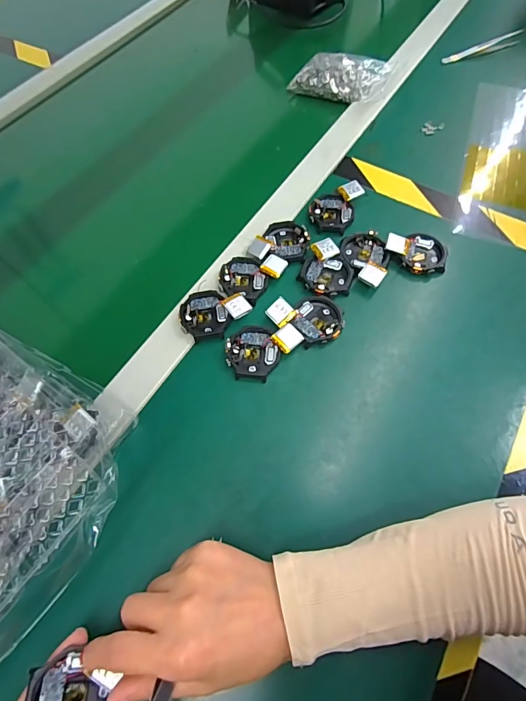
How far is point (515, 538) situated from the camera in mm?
240

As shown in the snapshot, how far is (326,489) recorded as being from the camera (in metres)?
0.309

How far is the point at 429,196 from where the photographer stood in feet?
1.505

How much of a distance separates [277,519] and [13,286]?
0.570m

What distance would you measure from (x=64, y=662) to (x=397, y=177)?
53.7 cm

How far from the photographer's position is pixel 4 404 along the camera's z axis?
30.9cm

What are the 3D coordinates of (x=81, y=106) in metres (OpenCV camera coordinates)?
(-0.345, -0.466, 0.757)

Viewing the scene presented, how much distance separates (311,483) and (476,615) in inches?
5.04

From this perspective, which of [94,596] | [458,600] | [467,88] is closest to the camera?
[458,600]

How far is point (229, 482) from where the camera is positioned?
31.3cm

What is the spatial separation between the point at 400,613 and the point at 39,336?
0.646m

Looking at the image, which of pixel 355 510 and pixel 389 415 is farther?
pixel 389 415

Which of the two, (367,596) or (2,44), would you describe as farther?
(2,44)

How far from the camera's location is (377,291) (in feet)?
1.309

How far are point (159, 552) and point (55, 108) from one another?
2.626 ft

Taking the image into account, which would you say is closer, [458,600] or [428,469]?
[458,600]

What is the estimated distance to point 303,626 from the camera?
228mm

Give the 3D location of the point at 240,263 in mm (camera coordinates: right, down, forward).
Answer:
(-23, -89, 404)

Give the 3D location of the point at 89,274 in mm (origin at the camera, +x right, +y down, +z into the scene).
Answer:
(-344, -150, 787)

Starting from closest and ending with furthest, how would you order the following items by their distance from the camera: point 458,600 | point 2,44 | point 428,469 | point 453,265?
point 458,600
point 428,469
point 453,265
point 2,44

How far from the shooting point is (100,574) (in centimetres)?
27.8

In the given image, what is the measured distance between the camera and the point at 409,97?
55.1 cm

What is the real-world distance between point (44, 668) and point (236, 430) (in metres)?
0.189
